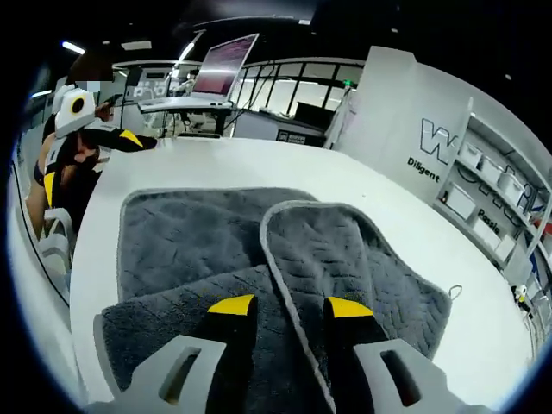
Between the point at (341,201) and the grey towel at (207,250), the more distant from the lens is the point at (341,201).
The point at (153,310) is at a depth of 8 cm.
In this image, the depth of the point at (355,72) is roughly 266 cm.
